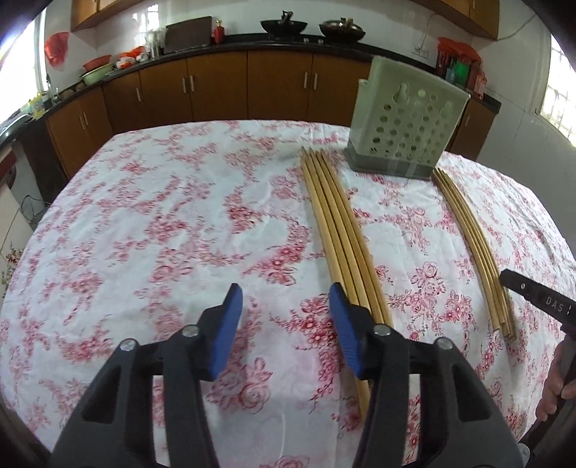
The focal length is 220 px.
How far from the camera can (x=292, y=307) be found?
5.41 inches

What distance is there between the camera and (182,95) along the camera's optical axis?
1.07 meters

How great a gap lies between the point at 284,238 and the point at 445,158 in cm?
35.9

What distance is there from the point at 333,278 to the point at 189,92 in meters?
1.43

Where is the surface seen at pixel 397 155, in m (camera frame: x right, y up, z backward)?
(0.133, 0.095, -0.230)

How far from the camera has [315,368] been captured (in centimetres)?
11.2

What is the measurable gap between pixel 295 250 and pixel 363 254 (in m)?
0.05

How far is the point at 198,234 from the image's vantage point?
0.17 metres

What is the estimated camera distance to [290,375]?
4.27 inches

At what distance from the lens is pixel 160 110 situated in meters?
1.13

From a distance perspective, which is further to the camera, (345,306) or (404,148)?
(404,148)

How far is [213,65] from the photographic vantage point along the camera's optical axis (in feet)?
3.10

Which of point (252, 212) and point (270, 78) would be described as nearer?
point (252, 212)

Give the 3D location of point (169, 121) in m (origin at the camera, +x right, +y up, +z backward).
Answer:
(-0.788, 0.764, -1.197)

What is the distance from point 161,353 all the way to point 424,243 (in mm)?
214

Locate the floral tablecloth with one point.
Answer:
[161,223]

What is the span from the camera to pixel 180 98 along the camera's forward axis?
1.08 meters

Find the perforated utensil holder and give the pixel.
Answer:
[407,122]

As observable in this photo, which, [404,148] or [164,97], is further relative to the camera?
[164,97]
